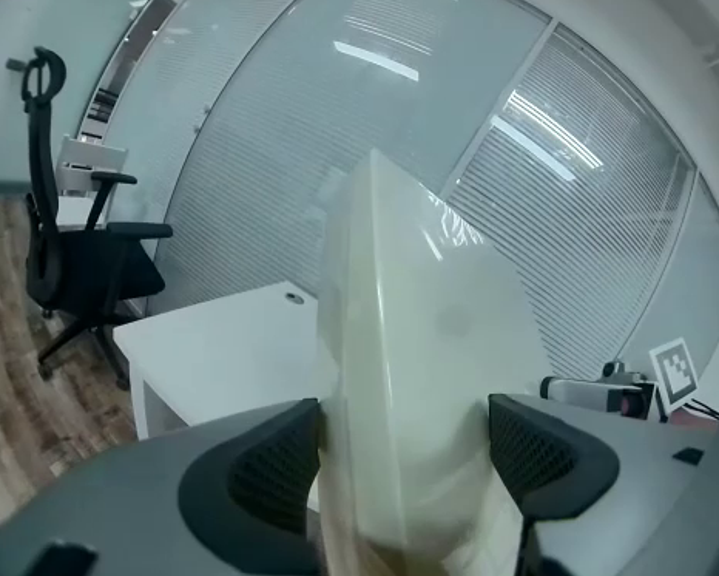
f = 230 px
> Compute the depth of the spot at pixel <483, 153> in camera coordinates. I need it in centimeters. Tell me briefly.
The z-distance from the camera to the spot at pixel <483, 153> is 66.3 cm.
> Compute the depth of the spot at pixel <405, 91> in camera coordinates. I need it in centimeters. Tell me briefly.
The z-distance from the camera to the spot at pixel <405, 91> is 67.1 cm.
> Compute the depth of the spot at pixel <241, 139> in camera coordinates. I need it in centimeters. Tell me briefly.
The z-distance from the camera to the spot at pixel <241, 139> is 82.2 cm.
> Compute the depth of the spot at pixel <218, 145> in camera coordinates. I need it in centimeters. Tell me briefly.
The z-distance from the camera to the spot at pixel <218, 145> is 84.6 cm.
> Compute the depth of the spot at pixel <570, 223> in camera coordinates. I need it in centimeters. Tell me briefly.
The z-distance from the camera to the spot at pixel <570, 223> is 63.2 cm.
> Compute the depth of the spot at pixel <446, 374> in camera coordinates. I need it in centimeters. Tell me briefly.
The z-distance from the camera to the spot at pixel <446, 374> is 8.5 cm.
